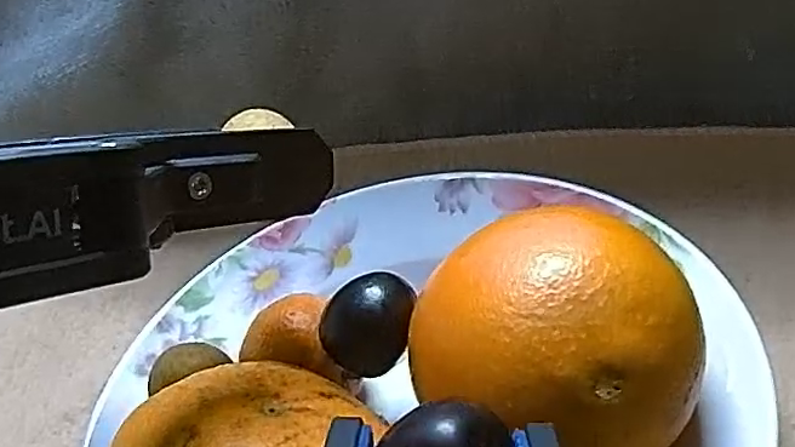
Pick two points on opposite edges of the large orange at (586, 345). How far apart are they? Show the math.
Actual size ≈ 6.1 cm
Endpoints: (441, 264), (694, 406)
Size in the image = √((694 − 441)² + (406 − 264)²) = 290 px
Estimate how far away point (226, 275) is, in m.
0.234
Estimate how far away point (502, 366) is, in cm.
13.9
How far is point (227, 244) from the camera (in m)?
0.284
